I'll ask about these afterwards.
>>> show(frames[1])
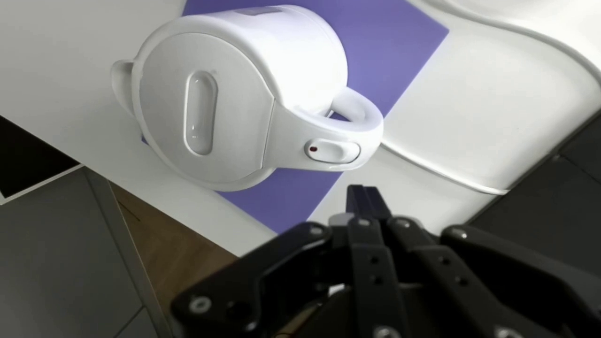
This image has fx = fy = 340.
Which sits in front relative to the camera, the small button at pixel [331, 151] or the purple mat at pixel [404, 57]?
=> the small button
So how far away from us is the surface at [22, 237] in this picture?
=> 124.8 centimeters
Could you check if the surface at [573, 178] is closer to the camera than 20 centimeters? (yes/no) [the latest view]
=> no
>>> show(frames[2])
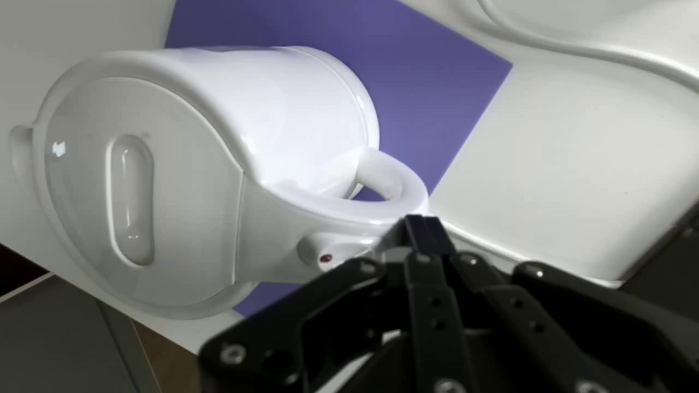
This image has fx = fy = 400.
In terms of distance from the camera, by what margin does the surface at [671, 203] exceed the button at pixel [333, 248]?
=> 11.6 centimeters
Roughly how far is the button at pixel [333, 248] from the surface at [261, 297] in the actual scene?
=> 26.6 centimeters
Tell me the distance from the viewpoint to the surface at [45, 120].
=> 17.4 centimeters
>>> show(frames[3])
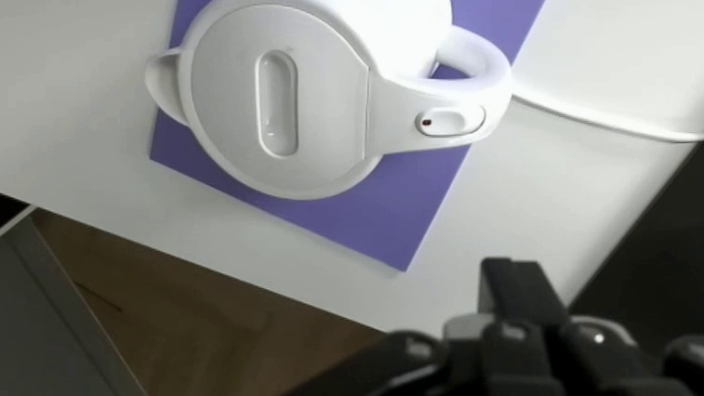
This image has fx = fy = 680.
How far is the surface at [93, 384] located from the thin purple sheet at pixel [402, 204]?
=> 153.5 centimeters
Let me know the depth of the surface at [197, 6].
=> 55.2 centimeters
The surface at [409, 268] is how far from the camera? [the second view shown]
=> 12.2 centimeters
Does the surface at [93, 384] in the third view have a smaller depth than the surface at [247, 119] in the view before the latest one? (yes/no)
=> no
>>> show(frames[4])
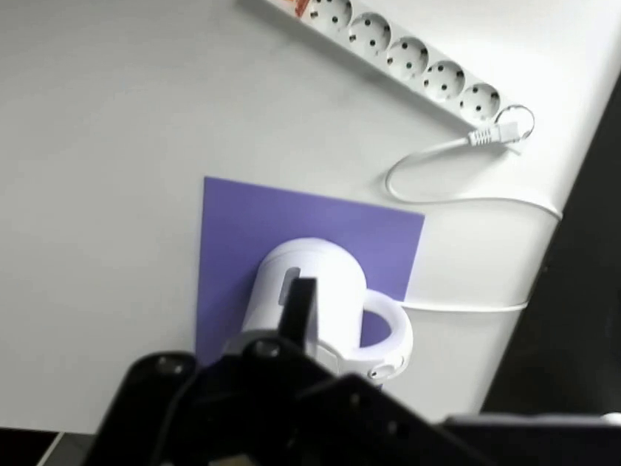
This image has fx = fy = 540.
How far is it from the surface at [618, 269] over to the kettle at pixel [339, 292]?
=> 33.8 centimeters
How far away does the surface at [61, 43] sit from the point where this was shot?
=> 57.9 centimeters
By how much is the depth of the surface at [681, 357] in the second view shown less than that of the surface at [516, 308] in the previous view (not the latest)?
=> 4.9 centimeters
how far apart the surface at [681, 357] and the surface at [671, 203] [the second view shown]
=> 23.9 centimeters
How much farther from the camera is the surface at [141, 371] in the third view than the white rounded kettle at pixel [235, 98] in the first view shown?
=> 179.7 centimeters
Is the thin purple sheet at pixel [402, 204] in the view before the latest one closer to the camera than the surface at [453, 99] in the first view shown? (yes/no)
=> no
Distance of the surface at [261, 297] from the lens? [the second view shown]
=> 39.8 centimeters
